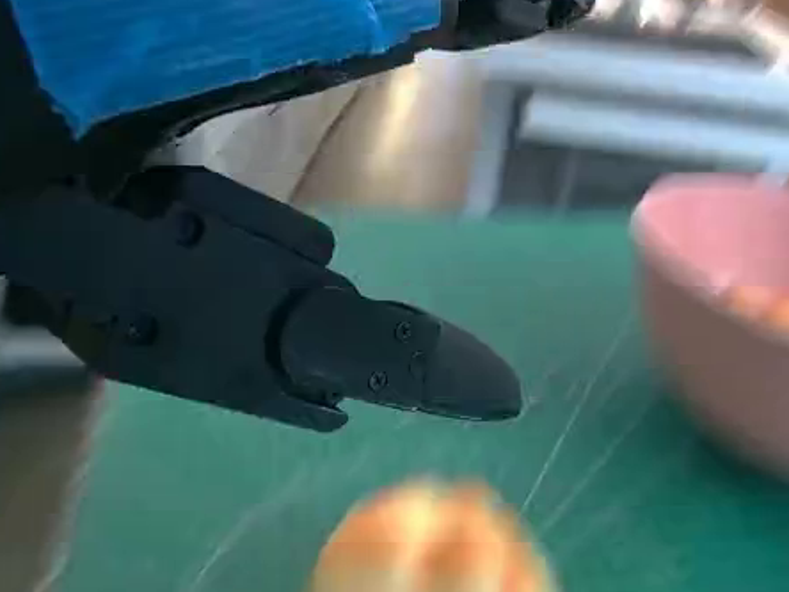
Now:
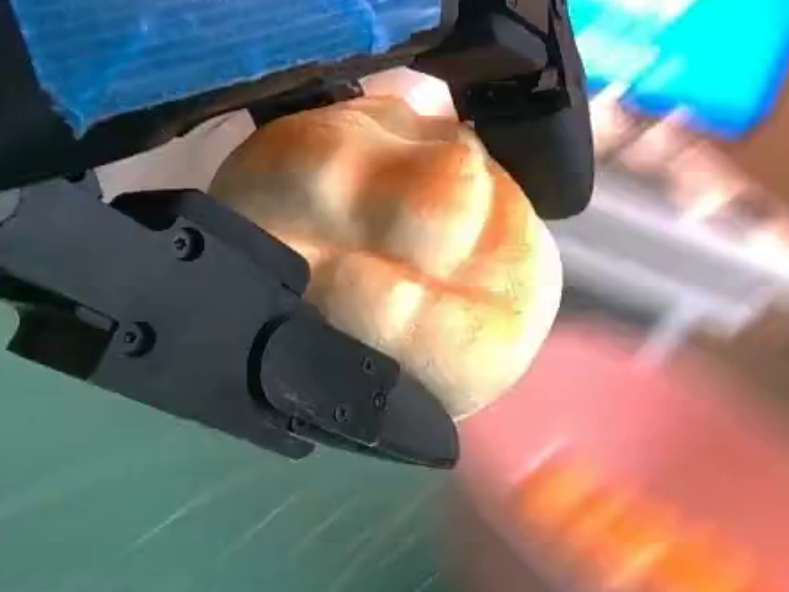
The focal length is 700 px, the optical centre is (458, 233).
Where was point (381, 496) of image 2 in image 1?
[581, 352]
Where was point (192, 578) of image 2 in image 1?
[462, 429]
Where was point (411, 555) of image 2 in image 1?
[624, 389]
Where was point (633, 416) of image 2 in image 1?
[785, 241]
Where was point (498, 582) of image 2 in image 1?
[718, 376]
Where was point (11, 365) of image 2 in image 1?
hidden
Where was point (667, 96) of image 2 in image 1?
out of view
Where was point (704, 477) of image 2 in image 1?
out of view
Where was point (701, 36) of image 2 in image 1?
out of view
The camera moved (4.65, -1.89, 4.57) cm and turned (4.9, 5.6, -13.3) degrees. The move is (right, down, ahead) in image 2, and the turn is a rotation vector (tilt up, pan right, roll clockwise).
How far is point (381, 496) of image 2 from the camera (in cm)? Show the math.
Match in image 1: (581, 352)
Lens distortion: small
With the camera's turn undone = (581, 352) rotated by (-4.9, -5.6, 13.3) degrees = (476, 430)
Disparity in x = 476 − 381 = 95 px
Pixels from centre = 476 − 458 = 18 px
Depth = (focal length × move right − pixels from centre × move ahead) / disparity = (700 × 4.65 − 18 × 4.57) / 95 = (3255 − 82.26) / 95 = 3172.74 / 95 = 33.4 cm
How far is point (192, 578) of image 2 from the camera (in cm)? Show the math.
Match in image 1: (462, 429)
Lens distortion: small
With the camera's turn undone = (462, 429) rotated by (-4.9, -5.6, 13.3) degrees = (339, 484)
Disparity in x = 339 − 192 = 147 px
Pixels from centre = 339 − 458 = -119 px
Depth = (focal length × move right − pixels from centre × move ahead) / disparity = (700 × 4.65 − (-119) × 4.57) / 147 = (3255 − (-543.83)) / 147 = 3798.83 / 147 = 25.8 cm
